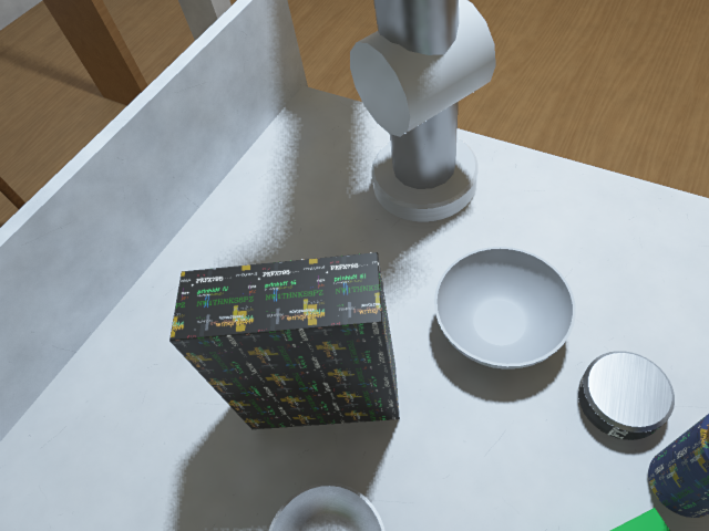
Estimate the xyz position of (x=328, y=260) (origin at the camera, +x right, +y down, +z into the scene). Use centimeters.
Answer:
(-2.1, -0.4, 44.3)

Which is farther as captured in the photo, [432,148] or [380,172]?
[380,172]

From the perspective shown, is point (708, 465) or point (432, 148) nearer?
point (708, 465)

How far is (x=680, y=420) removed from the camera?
56.0cm

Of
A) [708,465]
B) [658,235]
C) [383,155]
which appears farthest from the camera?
[383,155]

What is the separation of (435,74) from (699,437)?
1.317ft

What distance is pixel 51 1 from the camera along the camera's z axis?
1.70 metres

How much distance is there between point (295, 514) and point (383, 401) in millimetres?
141

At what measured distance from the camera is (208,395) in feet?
2.10

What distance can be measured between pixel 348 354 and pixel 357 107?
53.7cm

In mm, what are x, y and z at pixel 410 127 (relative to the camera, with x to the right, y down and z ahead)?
(60, -148, 593)

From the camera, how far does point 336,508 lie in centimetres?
54.6

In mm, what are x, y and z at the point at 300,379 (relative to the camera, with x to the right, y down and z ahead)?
(-48, 103, 494)

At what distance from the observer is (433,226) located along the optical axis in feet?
2.40

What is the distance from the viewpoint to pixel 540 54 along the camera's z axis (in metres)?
1.87

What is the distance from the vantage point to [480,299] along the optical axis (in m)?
0.66

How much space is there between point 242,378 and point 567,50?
5.921 ft

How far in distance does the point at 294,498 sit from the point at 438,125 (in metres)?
0.43

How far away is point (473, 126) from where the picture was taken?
67.79 inches

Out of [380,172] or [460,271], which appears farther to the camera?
[380,172]

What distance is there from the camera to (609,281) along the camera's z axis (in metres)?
0.66

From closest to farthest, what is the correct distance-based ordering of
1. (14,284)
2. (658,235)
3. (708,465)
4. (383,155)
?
(708,465) → (14,284) → (658,235) → (383,155)

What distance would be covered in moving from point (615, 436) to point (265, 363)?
35.9 centimetres
